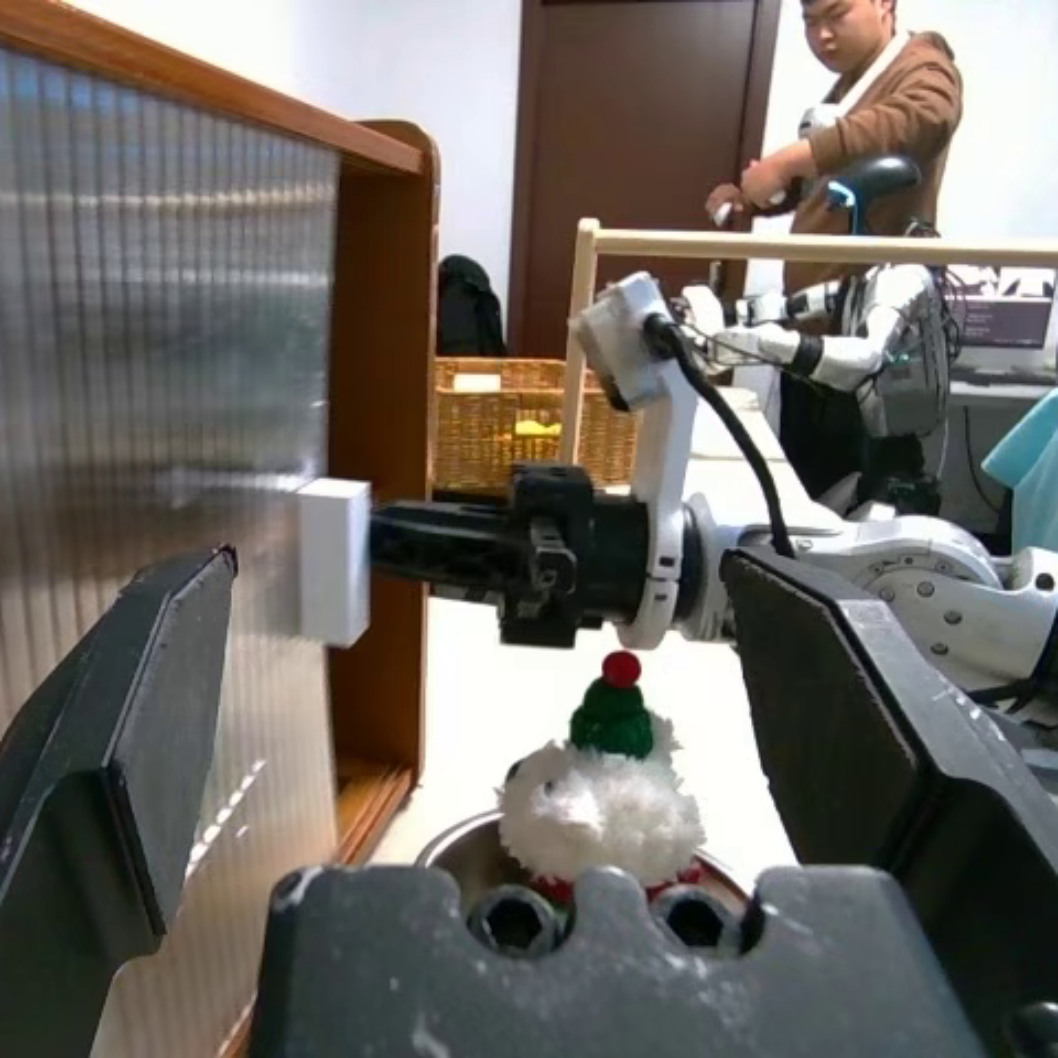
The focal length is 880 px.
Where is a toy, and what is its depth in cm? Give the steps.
Position in the image: (594, 799)
Edges: (501, 815), (671, 762)
Size in the image = √((671 - 501)² + (815 - 762)²) = 178 px
Real size ≈ 6.4 cm
Depth = focal length · real size / size in the image = 880 · 6.4 / 178 = 31.6 cm
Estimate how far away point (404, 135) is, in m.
0.330
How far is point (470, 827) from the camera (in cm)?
34.2
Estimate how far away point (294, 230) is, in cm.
26.4
